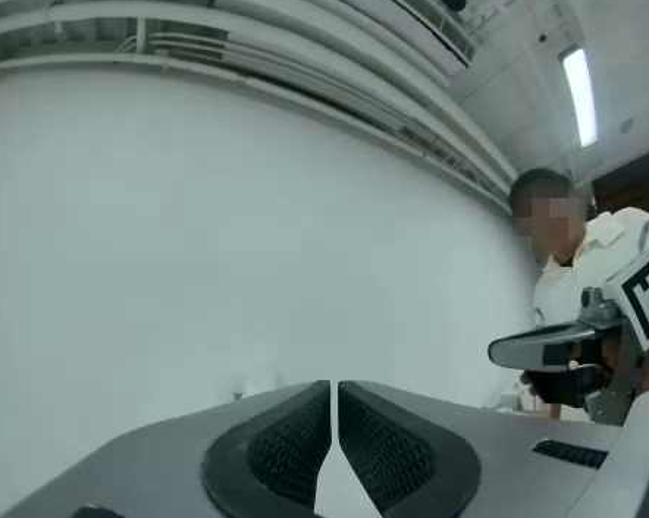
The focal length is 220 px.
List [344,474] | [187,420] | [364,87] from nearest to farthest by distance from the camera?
1. [187,420]
2. [344,474]
3. [364,87]

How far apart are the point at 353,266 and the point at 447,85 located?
1.464m

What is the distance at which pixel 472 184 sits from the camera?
6.125 ft

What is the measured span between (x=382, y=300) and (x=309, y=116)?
3.661ft

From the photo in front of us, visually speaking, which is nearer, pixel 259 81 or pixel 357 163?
pixel 259 81

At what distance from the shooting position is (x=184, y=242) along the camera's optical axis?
0.650 m

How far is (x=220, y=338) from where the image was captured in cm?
61.0

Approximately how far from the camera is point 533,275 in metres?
2.832

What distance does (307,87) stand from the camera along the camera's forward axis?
1.141 meters

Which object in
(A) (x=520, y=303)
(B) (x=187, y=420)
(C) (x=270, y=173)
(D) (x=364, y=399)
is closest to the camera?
(B) (x=187, y=420)

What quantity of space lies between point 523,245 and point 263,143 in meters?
4.111

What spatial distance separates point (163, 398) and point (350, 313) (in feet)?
2.295

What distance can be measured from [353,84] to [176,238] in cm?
127.2

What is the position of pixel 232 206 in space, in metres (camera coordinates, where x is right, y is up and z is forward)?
(-0.338, 0.198, 0.779)

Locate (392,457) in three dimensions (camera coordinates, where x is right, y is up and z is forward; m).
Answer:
(0.024, -0.070, 0.059)

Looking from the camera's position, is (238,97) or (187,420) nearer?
(187,420)

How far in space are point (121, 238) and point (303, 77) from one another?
1.213 metres

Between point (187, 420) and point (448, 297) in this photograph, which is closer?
point (187, 420)

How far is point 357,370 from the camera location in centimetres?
79.3

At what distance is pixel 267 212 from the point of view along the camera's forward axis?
84.5cm

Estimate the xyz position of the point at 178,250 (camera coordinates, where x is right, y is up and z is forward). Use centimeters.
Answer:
(-46.4, 3.2, 63.3)

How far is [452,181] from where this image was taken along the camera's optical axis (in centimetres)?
197.4

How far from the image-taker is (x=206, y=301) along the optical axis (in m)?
0.626
